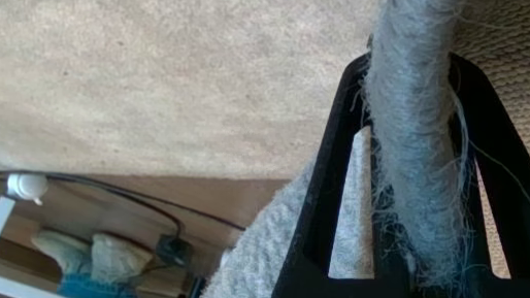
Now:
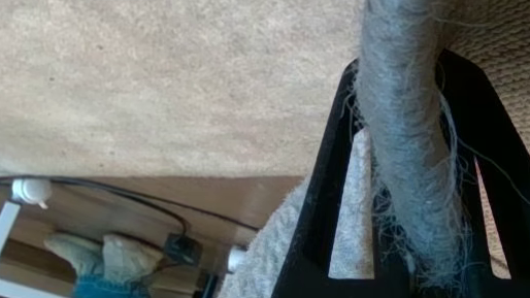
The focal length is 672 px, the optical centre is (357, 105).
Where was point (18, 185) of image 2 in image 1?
[13, 180]
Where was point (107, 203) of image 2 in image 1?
[101, 201]
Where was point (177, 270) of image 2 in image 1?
[165, 272]
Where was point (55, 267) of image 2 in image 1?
[39, 265]
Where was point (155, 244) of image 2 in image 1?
[145, 245]
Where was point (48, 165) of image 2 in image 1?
[48, 161]
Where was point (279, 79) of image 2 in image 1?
[300, 82]
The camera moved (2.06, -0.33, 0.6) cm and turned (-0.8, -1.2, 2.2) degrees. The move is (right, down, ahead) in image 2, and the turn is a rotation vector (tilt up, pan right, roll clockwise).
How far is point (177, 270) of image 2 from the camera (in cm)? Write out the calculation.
Same point in image 1: (165, 272)
Lens distortion: small
With the camera's turn undone = (165, 272) rotated by (0.8, 1.2, -2.2) degrees = (187, 268)
Shift in x = 187 - 177 = 10 px
Pixels from centre = 187 - 357 = -170 px
Depth = (focal length × move right - pixels from centre × move ahead) / shift = (672 × 2.06 - (-170) × 0.6) / 10 = (1384.32 - (-102)) / 10 = 1486.32 / 10 = 148.6 cm
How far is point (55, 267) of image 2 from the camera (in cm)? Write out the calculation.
Same point in image 1: (39, 265)
Lens distortion: small
With the camera's turn undone = (39, 265) rotated by (0.8, 1.2, -2.2) degrees = (63, 265)
Shift in x = 63 - 55 = 8 px, too small to triangulate
Depth by eye ≈ 165.1 cm
